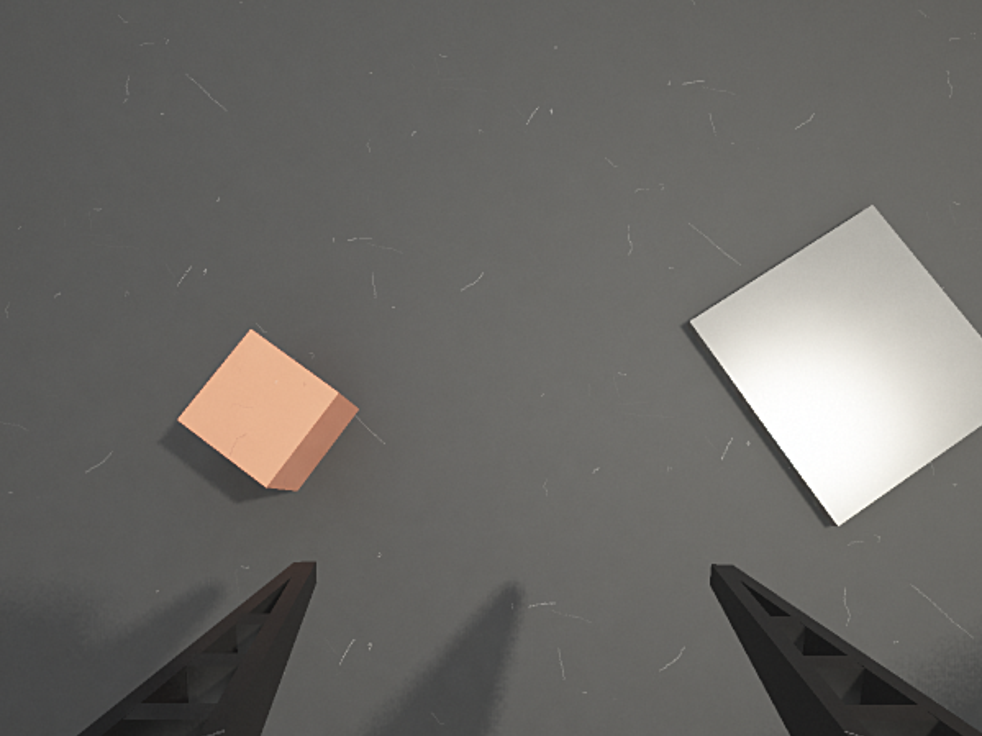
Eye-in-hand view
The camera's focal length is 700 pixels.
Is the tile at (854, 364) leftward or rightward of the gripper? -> right
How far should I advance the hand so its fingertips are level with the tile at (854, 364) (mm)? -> 100
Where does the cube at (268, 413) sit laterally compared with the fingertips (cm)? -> left by 7.4
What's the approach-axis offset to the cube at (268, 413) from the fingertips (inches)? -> 2.6
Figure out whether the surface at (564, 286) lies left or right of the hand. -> right
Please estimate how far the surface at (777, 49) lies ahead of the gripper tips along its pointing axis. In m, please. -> 0.160
